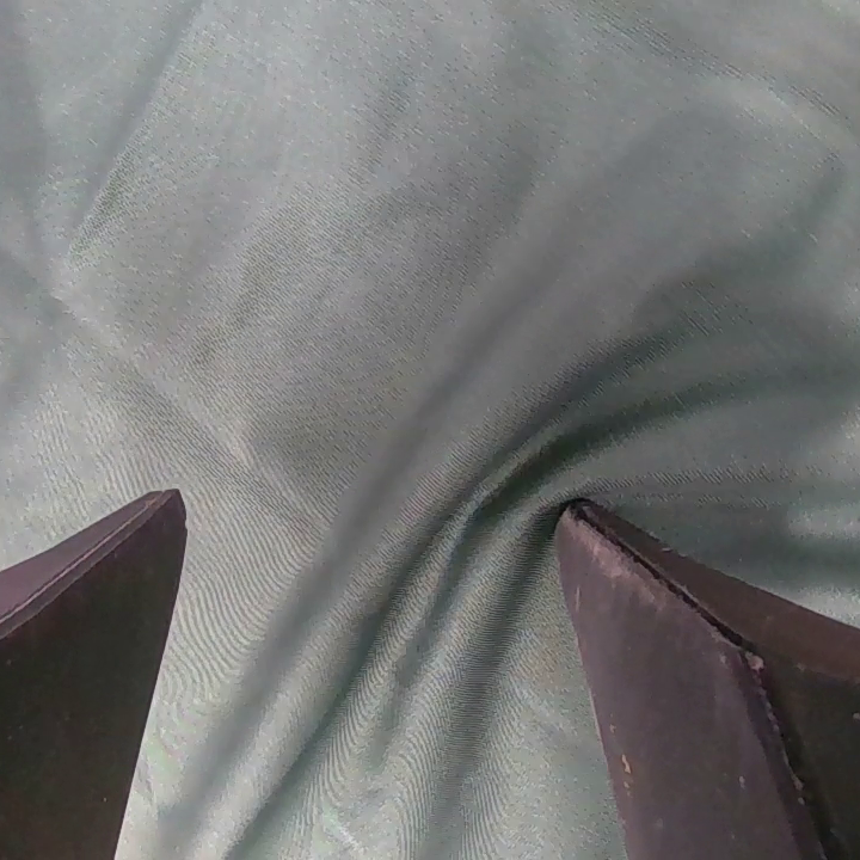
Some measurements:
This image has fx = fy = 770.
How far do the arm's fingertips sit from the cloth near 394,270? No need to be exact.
5 cm
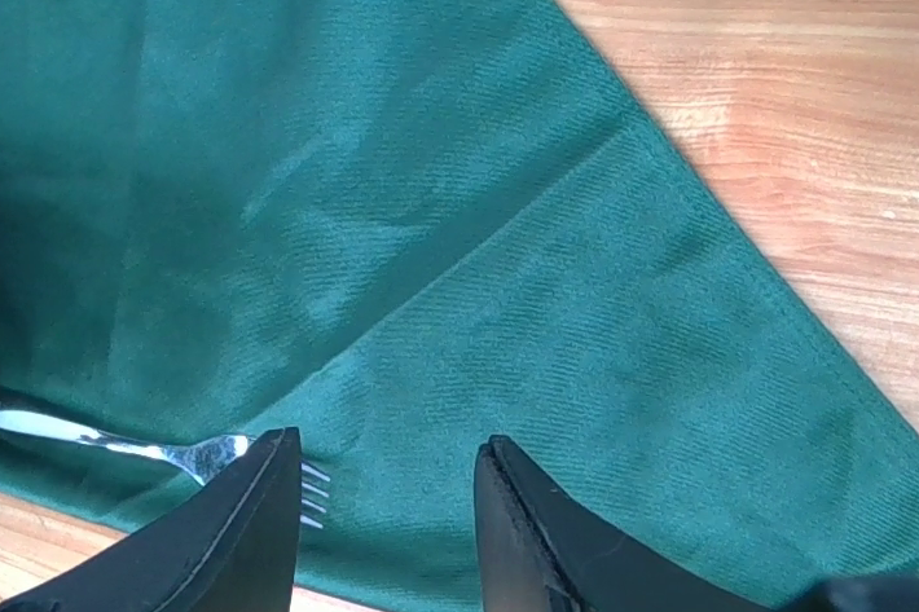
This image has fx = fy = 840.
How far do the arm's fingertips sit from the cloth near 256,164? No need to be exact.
17 cm
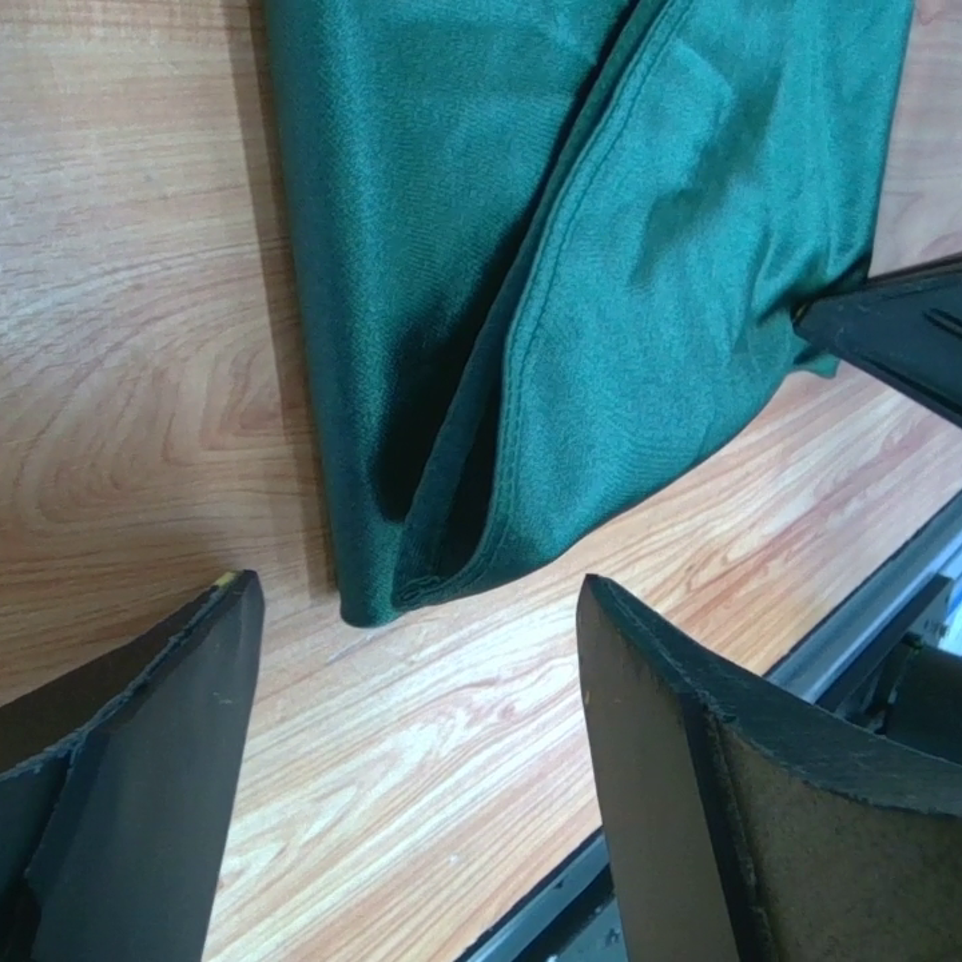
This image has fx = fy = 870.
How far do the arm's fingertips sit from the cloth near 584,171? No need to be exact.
9 cm
